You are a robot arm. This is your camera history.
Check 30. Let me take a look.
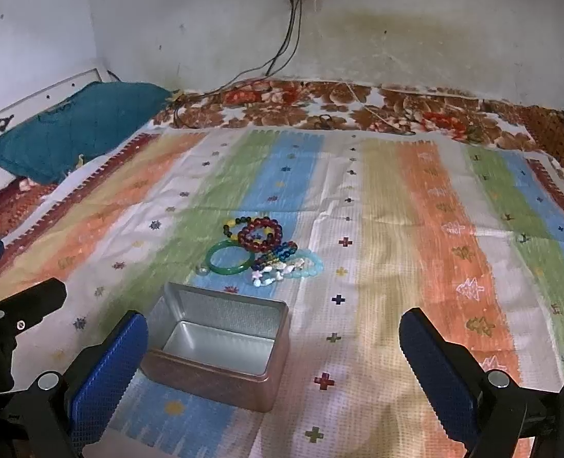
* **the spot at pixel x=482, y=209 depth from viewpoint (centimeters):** 53
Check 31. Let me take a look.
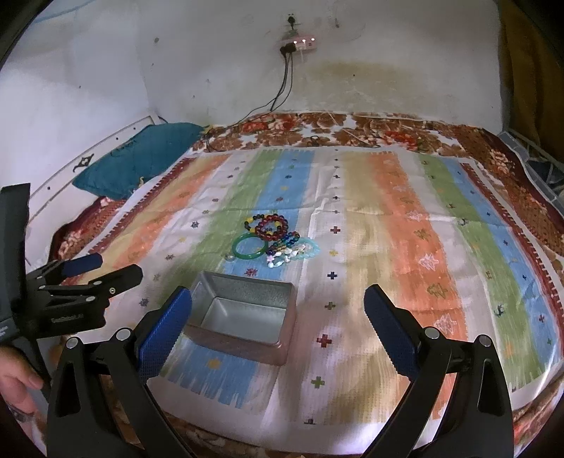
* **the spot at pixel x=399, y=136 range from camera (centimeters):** 76
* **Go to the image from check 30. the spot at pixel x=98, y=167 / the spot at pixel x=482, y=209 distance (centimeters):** 97
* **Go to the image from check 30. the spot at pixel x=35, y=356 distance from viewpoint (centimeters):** 30
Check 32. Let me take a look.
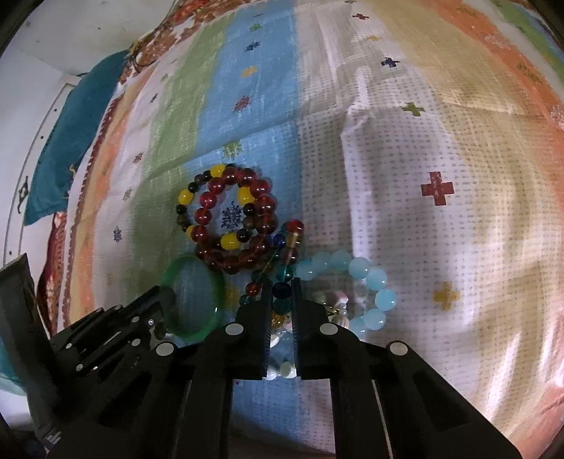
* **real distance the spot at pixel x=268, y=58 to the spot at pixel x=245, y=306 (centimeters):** 25
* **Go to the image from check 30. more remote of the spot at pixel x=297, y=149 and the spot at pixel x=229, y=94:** spot at pixel x=229, y=94
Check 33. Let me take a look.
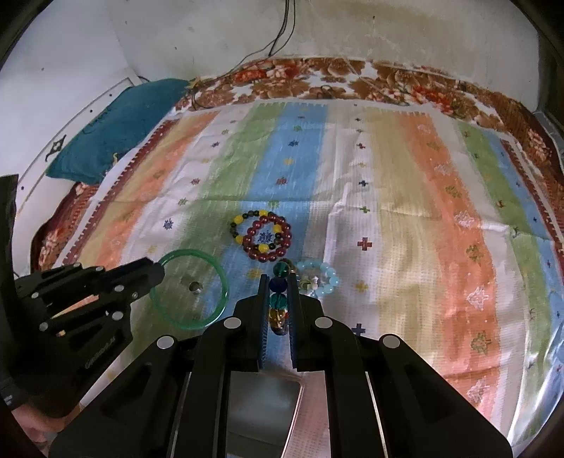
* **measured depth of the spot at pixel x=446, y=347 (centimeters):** 18
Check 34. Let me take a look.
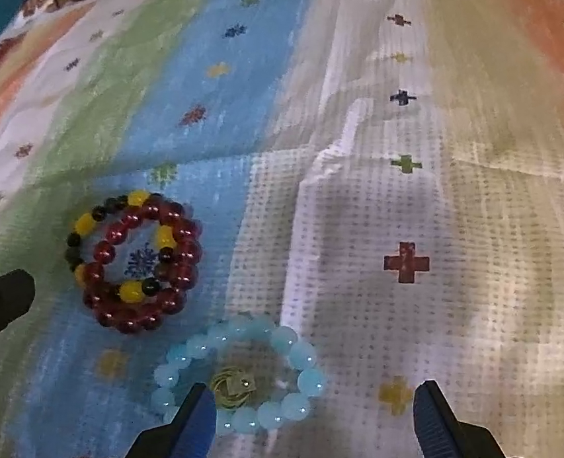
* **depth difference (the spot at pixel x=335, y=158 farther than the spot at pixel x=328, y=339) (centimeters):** 5
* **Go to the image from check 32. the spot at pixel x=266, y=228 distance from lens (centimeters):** 14
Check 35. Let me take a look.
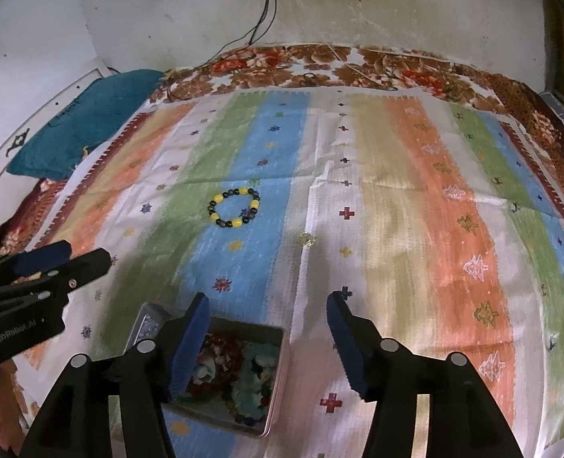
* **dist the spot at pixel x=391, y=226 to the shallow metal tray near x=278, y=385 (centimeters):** 24
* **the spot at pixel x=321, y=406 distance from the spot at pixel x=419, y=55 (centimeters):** 105
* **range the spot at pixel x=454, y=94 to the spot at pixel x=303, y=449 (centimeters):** 91
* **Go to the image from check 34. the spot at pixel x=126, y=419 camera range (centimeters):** 17
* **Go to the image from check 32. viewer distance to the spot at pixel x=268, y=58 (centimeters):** 20
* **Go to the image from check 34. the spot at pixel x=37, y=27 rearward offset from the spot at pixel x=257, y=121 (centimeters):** 30
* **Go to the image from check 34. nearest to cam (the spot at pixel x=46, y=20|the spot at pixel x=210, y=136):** spot at pixel x=210, y=136
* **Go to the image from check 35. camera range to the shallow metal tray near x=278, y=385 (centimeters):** 16
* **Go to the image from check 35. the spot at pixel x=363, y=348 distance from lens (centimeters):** 8
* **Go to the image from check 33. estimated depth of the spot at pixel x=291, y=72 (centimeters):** 68
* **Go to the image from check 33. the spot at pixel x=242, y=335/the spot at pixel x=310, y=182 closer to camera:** spot at pixel x=242, y=335
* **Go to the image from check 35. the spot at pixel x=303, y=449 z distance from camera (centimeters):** 15
